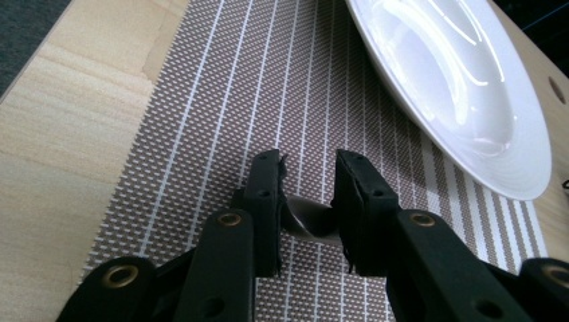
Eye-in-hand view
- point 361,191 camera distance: 7.8 cm
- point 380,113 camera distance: 17.0 cm
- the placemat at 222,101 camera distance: 11.5 cm
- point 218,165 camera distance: 10.5 cm
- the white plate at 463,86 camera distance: 23.3 cm
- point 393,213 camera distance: 7.4 cm
